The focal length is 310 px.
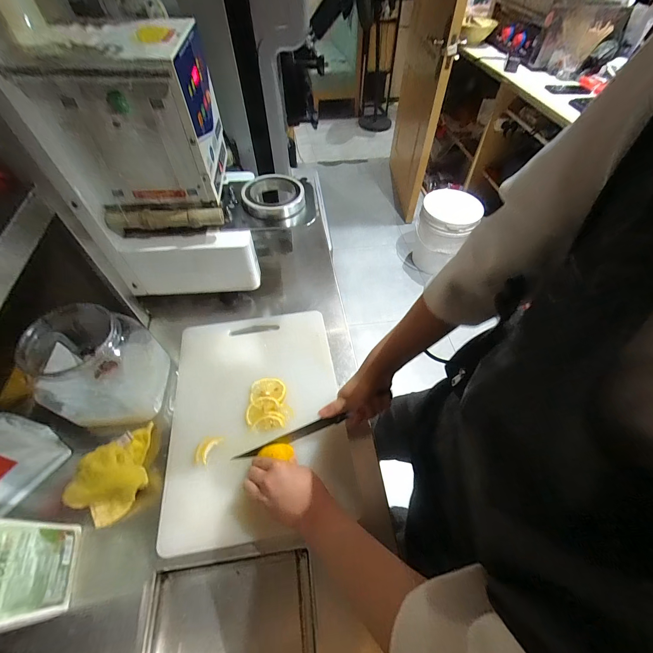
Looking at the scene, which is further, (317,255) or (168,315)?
(317,255)

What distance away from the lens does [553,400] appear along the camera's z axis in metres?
0.198

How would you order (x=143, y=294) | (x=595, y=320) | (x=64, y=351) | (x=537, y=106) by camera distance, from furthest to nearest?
(x=537, y=106), (x=143, y=294), (x=64, y=351), (x=595, y=320)

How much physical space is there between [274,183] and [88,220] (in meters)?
0.340

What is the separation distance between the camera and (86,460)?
1.482 feet

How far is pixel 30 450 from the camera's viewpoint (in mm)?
463

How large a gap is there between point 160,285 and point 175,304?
0.223ft

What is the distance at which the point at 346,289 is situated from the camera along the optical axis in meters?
2.051

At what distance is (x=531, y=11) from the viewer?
74.51 inches

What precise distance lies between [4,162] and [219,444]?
1.541 feet

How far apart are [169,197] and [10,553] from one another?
499 millimetres

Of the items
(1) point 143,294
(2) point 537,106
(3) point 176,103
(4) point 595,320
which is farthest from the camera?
(2) point 537,106

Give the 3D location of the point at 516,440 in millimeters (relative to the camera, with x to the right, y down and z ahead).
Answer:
(129, 77, 211)

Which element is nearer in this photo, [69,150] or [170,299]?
[69,150]

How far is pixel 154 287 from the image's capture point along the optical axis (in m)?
0.630

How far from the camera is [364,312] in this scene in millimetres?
1880

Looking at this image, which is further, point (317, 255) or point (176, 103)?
point (317, 255)

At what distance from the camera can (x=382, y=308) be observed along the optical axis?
1.893 metres

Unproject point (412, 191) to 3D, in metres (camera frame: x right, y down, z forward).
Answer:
(0.717, -1.119, 2.585)

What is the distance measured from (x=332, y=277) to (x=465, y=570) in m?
0.602

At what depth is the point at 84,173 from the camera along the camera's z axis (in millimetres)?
460

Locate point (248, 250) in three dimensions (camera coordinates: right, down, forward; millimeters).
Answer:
(-145, -141, 576)

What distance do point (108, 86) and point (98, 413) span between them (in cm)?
47.0
